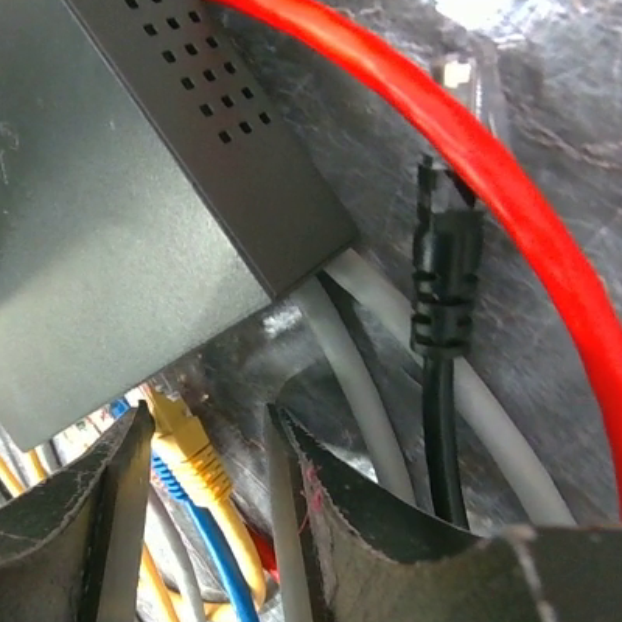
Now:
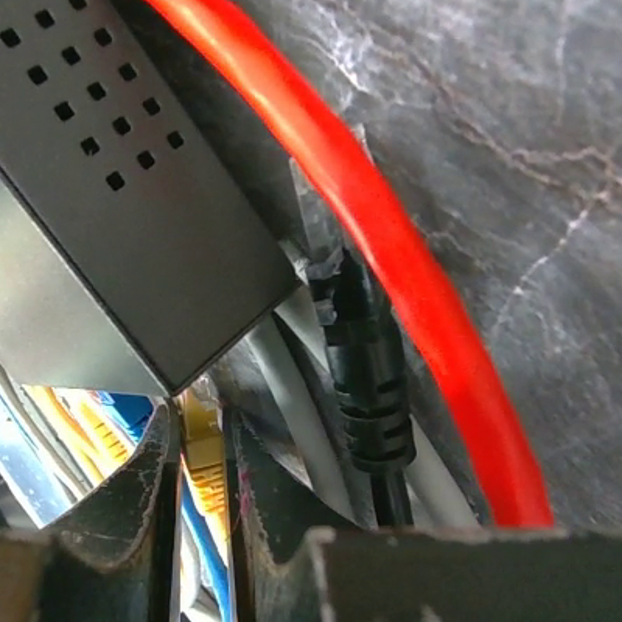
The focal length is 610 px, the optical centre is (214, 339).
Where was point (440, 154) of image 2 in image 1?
[516, 158]
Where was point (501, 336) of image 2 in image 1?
hidden
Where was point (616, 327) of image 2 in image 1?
out of view
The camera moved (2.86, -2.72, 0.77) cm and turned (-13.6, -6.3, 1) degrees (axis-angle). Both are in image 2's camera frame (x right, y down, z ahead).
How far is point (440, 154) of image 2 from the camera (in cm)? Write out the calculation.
Match in image 1: (516, 158)
Lens distortion: small
Without the rotation = (516, 158) rotated by (13.6, 6.3, -1) degrees = (641, -42)
Shift in x = 641 - 440 = 201 px
Pixels from centre = 641 - 214 = 427 px
Depth = (focal length * move right - pixels from centre * move ahead) / shift = (610 * 2.86 - 427 * 0.77) / 201 = (1744.6 - 328.79) / 201 = 1415.81 / 201 = 7.0 cm
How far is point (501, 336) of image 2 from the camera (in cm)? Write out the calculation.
Match in image 1: hidden, so can't triangulate
Depth by eye ~ 7.6 cm
